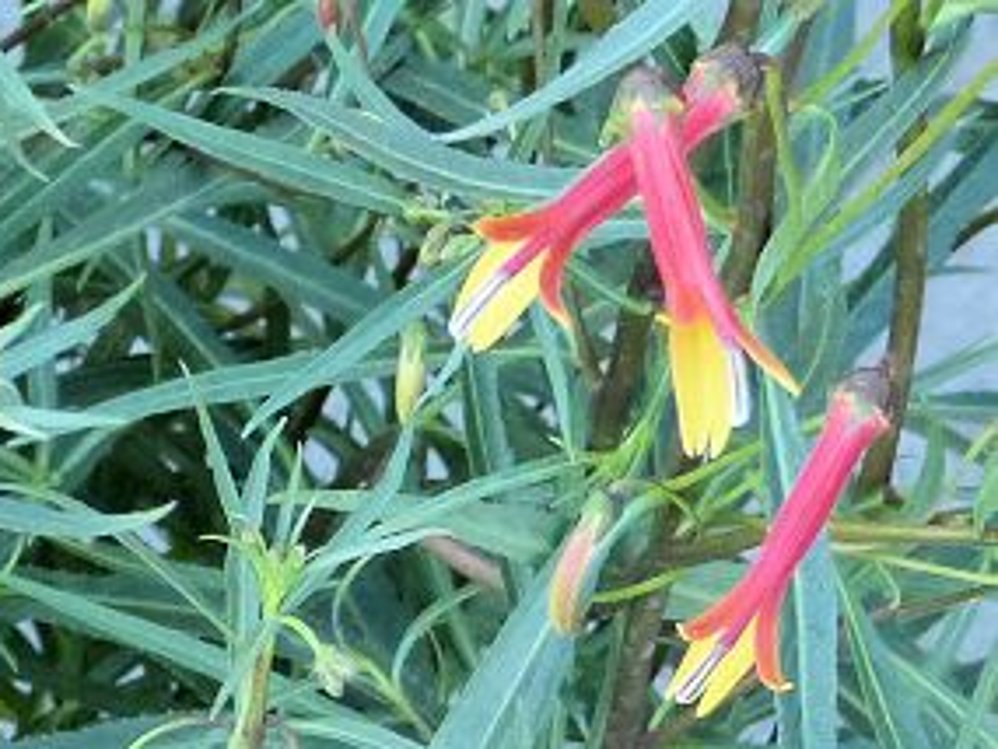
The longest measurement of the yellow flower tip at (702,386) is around 13 mm.
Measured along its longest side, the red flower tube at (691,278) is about 35 mm.
